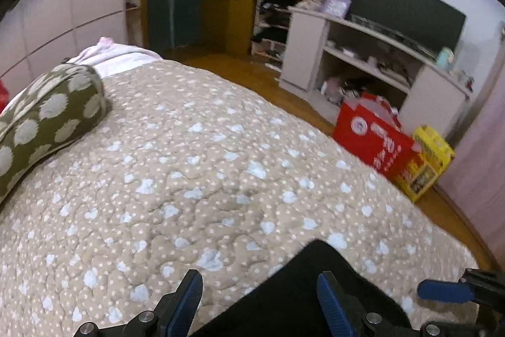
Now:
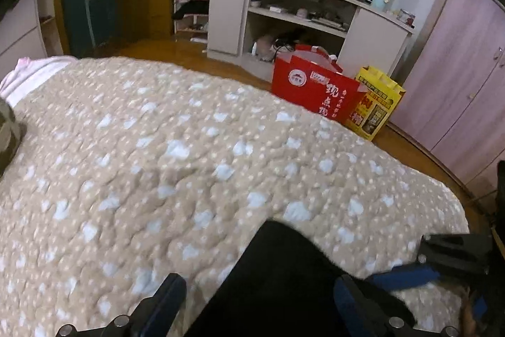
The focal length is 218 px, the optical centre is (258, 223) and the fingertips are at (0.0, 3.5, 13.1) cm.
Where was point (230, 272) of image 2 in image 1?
[278, 271]
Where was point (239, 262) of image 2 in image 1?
[288, 263]
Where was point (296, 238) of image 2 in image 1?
[333, 257]
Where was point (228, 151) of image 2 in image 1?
[295, 182]
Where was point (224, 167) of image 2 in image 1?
[290, 193]
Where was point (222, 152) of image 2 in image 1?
[290, 182]
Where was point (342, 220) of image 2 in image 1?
[370, 255]
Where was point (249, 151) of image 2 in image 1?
[311, 186]
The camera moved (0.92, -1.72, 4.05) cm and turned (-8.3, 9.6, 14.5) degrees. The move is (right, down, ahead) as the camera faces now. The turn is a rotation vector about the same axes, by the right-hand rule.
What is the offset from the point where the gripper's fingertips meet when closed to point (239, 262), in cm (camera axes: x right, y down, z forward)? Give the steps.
Same point in image 1: (288, 263)
Lens distortion: small
Corrected for the turn = (288, 263) rotated by (8.3, -9.6, -14.5) degrees = (256, 227)
Disparity in y = 227 − 262 = -35 px
Pixels from centre = 227 − 223 = 4 px
Depth = (focal length × move down − pixels from centre × move ahead) / disparity = (218 × (-1.72) − 4 × 4.05) / (-35) = (-374.96 − 16.2) / (-35) = -391.16 / (-35) = 11.2 cm
Right of the camera = (x − centre x) × depth / focal length = (239 − 258) × 11.2 / 218 = -1.0 cm
Down from the camera = (y − centre y) × depth / focal length = (262 − 223) × 11.2 / 218 = 2.0 cm
From the fingertips = (right, down, depth) − fingertips = (-1.0, 2.0, 11.2) − (0.0, 3.5, 13.1) = (-1.0, -1.5, -1.9) cm
If I closed now, would that point be between the fingertips? no
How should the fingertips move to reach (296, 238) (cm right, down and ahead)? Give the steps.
Same point in image 1: (333, 257)
Lens distortion: small
Corrected for the turn = (333, 257) rotated by (8.3, -9.6, -14.5) degrees = (296, 210)
Disparity in y = 210 − 238 = -28 px
Pixels from centre = 210 − 223 = -13 px
Depth = (focal length × move down − pixels from centre × move ahead) / disparity = (218 × (-1.72) − (-13) × 4.05) / (-28) = (-374.96 − (-52.65)) / (-28) = -322.31 / (-28) = 11.5 cm
Right of the camera = (x − centre x) × depth / focal length = (296 − 258) × 11.5 / 218 = 2.0 cm
Down from the camera = (y − centre y) × depth / focal length = (238 − 223) × 11.5 / 218 = 0.8 cm
From the fingertips = (right, down, depth) − fingertips = (2.0, 0.8, 11.5) − (0.0, 3.5, 13.1) = (2.0, -2.7, -1.6) cm
If I closed now, would that point be between the fingertips? no
